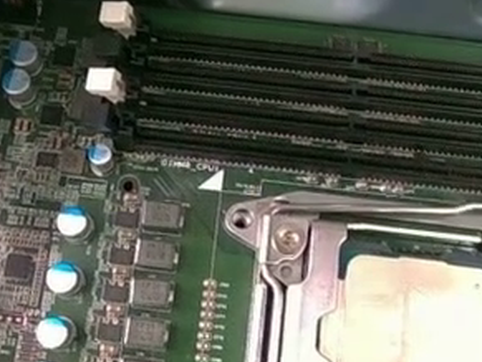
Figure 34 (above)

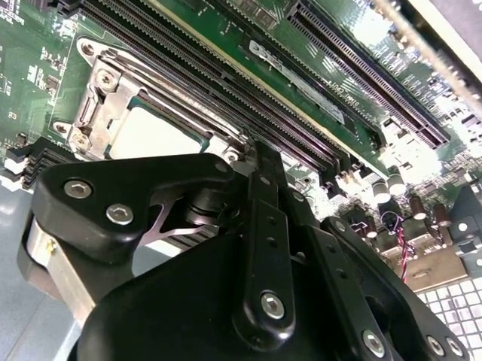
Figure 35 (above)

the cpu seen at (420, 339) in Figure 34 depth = 168 mm
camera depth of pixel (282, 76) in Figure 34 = 190 mm
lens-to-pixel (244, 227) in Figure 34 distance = 181 mm
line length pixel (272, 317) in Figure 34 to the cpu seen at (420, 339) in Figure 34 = 37 mm
